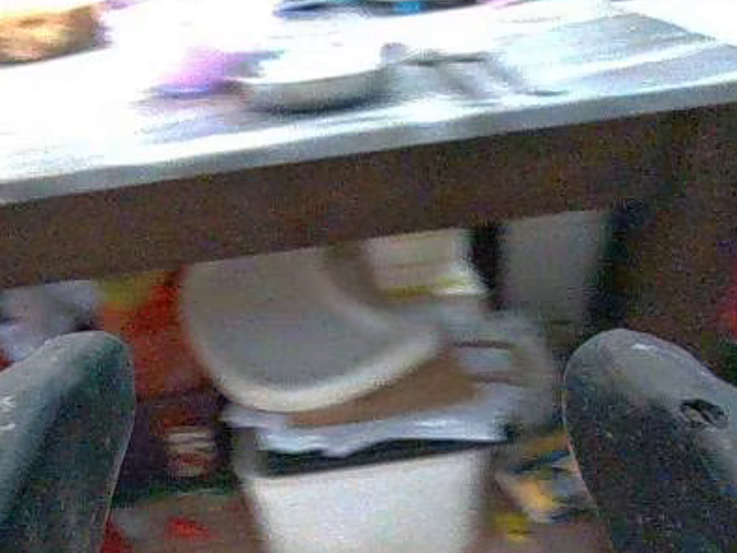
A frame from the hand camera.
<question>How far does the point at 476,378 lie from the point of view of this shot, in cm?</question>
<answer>approximately 101.6 cm</answer>
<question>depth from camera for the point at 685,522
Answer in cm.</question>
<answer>approximately 7.3 cm</answer>
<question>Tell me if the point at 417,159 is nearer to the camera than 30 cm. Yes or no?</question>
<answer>no</answer>
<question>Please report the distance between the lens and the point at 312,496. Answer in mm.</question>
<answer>approximately 956 mm</answer>
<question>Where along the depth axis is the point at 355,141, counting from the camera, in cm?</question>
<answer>approximately 50.6 cm</answer>
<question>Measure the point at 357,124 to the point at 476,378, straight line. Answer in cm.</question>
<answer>approximately 58.0 cm</answer>
